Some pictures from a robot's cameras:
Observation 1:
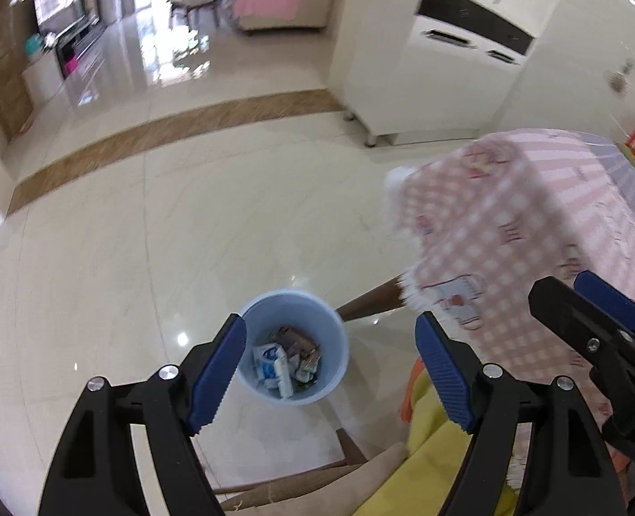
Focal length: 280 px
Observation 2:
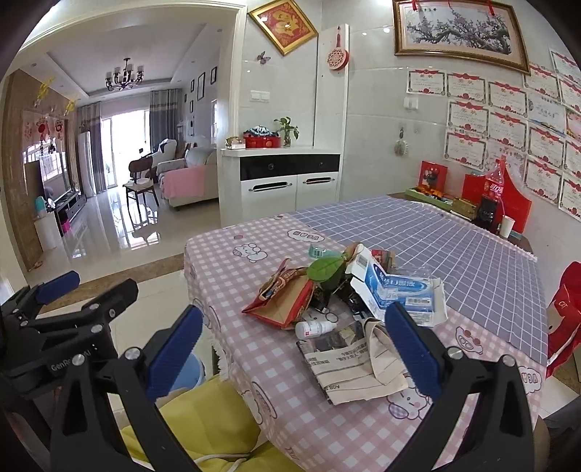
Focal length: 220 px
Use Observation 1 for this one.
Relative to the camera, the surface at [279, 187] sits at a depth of 40.9 inches.
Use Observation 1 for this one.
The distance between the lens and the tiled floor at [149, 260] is 32.4 inches.
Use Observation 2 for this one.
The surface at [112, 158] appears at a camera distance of 155.9 inches.
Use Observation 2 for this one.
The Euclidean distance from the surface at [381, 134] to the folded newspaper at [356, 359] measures 62.2 inches.
